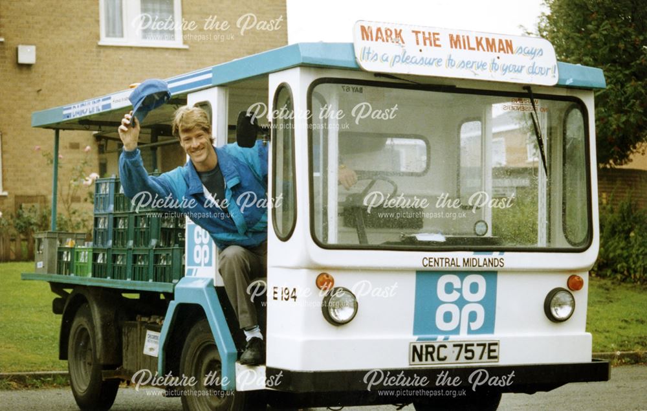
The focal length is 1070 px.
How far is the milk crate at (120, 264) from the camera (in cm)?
832.8
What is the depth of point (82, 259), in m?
9.070
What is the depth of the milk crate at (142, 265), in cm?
793.0
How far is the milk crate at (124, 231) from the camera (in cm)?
839.8
